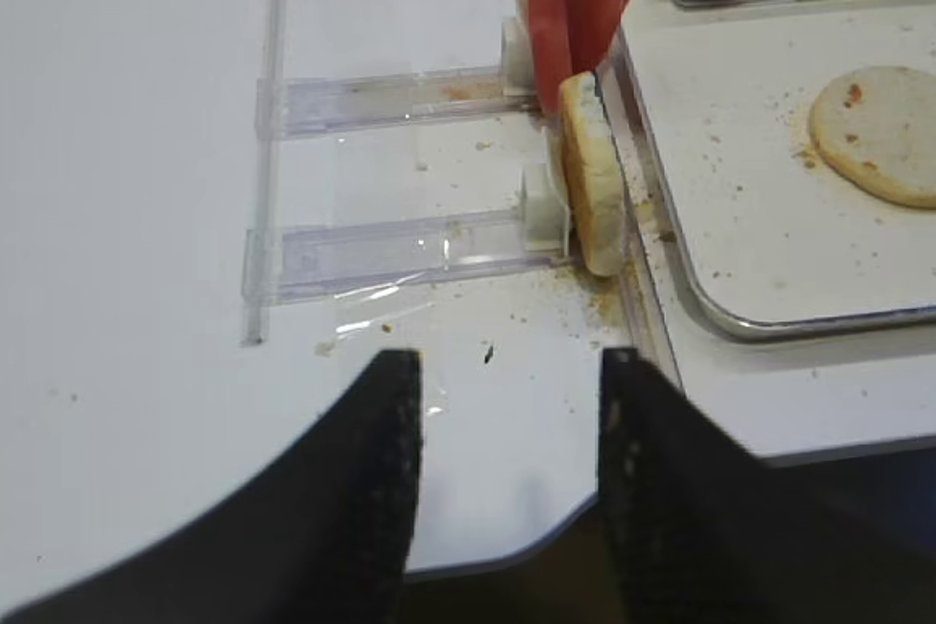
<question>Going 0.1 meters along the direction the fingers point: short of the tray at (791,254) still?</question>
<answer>yes</answer>
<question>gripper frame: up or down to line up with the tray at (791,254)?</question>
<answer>down</answer>
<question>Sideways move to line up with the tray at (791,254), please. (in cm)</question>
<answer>13.6 to the right</answer>
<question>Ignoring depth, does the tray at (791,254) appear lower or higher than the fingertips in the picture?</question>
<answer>higher</answer>
